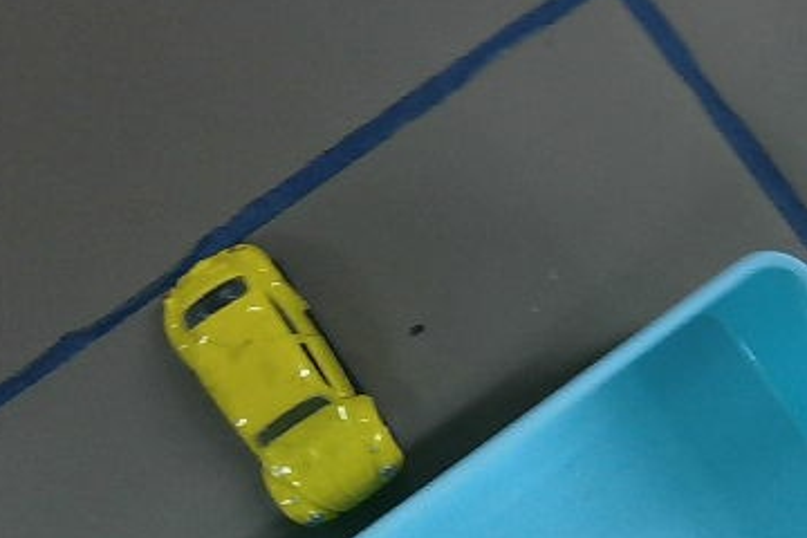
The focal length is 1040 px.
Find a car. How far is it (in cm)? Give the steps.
Location: (240, 323)
Edges: (200, 263), (357, 501)
Span in pixels = sqrt((357 - 200)^2 + (501 - 263)^2) = 285 px
Physical span ≈ 10.4 cm
Depth = focal length * physical span / span in pixels = 1040 * 10.4 / 285 = 38.0 cm
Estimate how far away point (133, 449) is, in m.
0.40
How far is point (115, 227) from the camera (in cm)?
40.1
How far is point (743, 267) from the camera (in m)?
0.30
